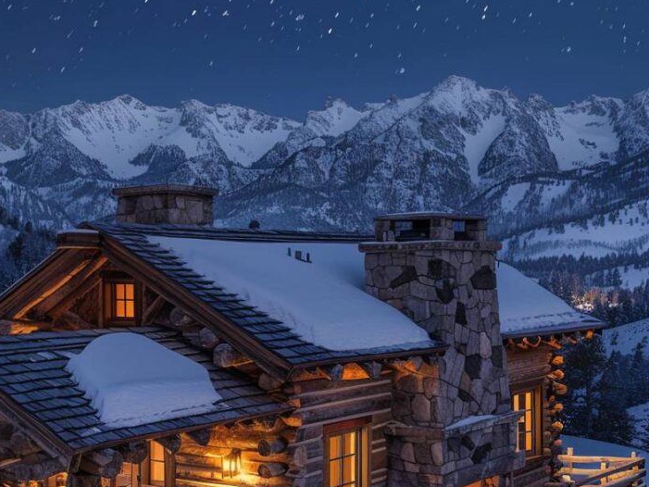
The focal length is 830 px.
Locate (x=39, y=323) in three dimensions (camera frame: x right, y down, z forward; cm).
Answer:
(-494, 139, 1416)

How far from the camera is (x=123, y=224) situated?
550 inches

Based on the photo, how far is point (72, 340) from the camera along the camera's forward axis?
10.9m

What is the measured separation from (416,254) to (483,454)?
370 centimetres

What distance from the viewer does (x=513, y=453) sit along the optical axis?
15.0 m

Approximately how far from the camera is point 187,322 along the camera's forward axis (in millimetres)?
12092

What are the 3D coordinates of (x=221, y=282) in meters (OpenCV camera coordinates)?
(-1.58, 0.61, 12.66)

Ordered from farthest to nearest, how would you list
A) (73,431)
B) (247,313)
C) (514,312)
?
1. (514,312)
2. (247,313)
3. (73,431)

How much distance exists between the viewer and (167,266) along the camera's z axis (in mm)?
12361

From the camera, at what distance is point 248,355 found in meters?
11.3

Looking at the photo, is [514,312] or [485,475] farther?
[514,312]

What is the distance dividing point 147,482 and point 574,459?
11232mm

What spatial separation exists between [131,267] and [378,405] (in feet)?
14.8

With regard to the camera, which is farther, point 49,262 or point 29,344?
point 49,262

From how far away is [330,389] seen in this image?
1225cm

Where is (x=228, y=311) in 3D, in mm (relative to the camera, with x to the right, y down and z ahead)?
(-1368, 968, 11679)

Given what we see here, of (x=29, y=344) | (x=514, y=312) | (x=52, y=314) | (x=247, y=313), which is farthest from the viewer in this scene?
(x=514, y=312)

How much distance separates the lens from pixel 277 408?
37.1ft

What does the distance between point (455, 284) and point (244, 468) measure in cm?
476

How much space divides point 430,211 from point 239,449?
5.54m

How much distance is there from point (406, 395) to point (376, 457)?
1.13m

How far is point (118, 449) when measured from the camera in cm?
912

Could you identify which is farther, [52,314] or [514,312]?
[514,312]
